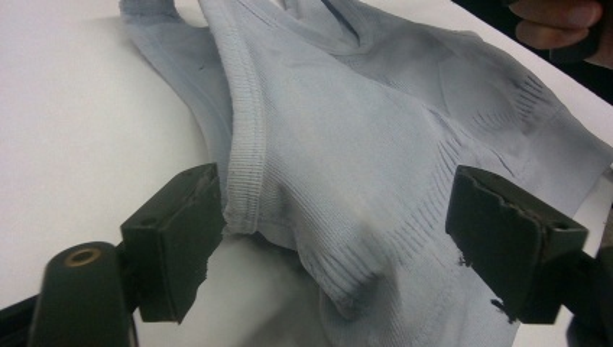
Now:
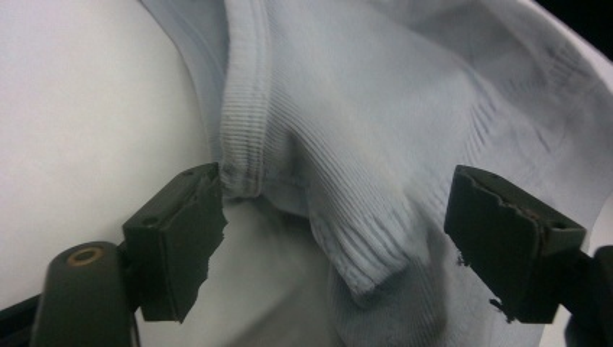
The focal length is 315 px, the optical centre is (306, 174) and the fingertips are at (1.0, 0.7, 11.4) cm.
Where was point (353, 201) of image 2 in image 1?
[330, 235]
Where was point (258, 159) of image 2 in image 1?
[255, 205]
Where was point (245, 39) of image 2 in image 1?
[244, 105]
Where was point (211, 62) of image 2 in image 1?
[220, 123]
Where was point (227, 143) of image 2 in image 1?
[232, 193]
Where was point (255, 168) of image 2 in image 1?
[252, 212]
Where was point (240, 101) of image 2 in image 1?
[243, 161]
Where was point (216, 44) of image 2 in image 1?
[222, 106]
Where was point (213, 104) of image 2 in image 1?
[221, 161]
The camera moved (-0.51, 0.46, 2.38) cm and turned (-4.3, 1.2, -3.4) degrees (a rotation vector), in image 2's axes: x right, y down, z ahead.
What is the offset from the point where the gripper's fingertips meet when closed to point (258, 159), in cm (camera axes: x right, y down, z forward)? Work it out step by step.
Same point in image 1: (255, 205)
Lens distortion: small, but the shift is too small to rely on once the turn is undone
Estimated depth ≈ 10.6 cm
Right of the camera = (x - centre x) × depth / focal length = (258 - 306) × 10.6 / 315 = -1.6 cm
Down from the camera = (y - centre y) × depth / focal length = (159 - 174) × 10.6 / 315 = -0.5 cm
Offset = (right, down, depth) - fingertips = (-1.6, -0.5, 10.6) - (1.0, 0.7, 11.4) = (-2.6, -1.2, -0.8) cm
Between the fingers? maybe
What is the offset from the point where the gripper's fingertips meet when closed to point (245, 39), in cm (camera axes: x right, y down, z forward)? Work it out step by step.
Same point in image 1: (244, 105)
Lens distortion: small
Without the rotation = (244, 105) rotated by (4.3, -1.2, 3.4) degrees = (241, 76)
Parallax in y = 76 - 39 = 37 px
Pixels from centre = 76 - 174 = -98 px
Depth = (focal length × move down - pixels from centre × move ahead) / parallax = (315 × 0.46 - (-98) × 2.38) / 37 = (144.9 - (-233.24)) / 37 = 378.14 / 37 = 10.2 cm
Right of the camera = (x - centre x) × depth / focal length = (245 - 306) × 10.2 / 315 = -2.0 cm
Down from the camera = (y - centre y) × depth / focal length = (39 - 174) × 10.2 / 315 = -4.4 cm
Offset = (right, down, depth) - fingertips = (-2.0, -4.4, 10.2) - (1.0, 0.7, 11.4) = (-3.0, -5.1, -1.2) cm
Between the fingers? no
